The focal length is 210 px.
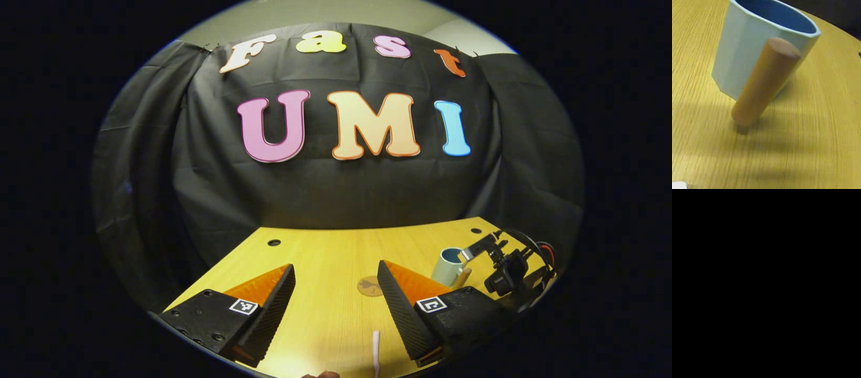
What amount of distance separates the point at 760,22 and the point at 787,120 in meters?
0.126

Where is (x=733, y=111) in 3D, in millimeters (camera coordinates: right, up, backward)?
(-28, -16, -172)

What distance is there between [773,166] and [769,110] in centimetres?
7.0

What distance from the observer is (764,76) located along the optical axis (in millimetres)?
132

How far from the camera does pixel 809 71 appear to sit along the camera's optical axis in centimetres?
32.7

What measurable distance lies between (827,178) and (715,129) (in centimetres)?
14.0

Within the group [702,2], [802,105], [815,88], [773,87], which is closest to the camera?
[773,87]

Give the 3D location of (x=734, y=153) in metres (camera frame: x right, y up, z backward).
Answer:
(-0.027, -0.058, -0.174)

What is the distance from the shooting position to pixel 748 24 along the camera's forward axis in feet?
0.491

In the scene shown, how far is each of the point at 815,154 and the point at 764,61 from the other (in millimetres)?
144

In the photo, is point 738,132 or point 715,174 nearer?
point 715,174

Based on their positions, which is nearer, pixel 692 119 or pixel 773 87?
pixel 773 87

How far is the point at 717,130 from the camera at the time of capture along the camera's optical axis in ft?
0.595

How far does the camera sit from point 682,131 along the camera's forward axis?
164 mm

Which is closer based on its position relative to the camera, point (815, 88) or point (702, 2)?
point (815, 88)

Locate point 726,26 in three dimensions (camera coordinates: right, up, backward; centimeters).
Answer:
(-2.7, 6.6, -16.9)

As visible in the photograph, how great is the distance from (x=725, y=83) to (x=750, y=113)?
0.057m

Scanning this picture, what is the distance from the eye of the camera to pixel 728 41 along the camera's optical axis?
17.3cm

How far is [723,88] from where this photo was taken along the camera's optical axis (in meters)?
0.210

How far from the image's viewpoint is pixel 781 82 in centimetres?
13.4

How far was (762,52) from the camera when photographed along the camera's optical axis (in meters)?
0.126

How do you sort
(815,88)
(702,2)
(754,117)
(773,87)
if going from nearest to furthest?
(773,87) < (754,117) < (815,88) < (702,2)

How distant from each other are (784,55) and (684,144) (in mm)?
115
